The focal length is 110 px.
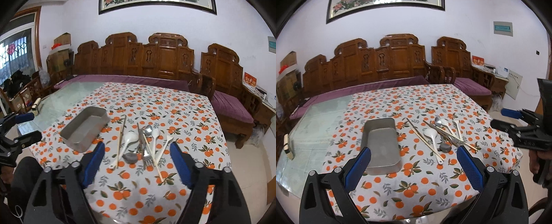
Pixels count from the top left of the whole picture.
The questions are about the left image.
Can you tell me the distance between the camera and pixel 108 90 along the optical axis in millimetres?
750

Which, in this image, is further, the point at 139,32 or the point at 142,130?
the point at 139,32

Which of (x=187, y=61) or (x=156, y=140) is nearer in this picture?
(x=156, y=140)

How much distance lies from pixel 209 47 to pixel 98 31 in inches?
68.05

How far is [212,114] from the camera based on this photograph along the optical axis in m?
0.501

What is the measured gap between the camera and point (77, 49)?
5.124 ft

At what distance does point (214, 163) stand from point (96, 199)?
0.390 metres

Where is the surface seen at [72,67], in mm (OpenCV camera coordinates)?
(-1336, -1019, 1720)

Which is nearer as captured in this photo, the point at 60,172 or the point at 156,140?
the point at 60,172

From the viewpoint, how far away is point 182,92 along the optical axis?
27.97 inches

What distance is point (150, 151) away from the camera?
1.087 feet

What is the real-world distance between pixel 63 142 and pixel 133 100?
0.439m

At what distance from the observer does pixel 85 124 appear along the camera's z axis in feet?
1.453

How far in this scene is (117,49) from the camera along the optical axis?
135.8 cm

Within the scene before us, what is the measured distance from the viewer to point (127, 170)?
0.286 metres

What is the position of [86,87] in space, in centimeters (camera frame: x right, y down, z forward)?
(-44.4, -25.8, 83.9)

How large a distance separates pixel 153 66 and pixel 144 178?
135.1 cm
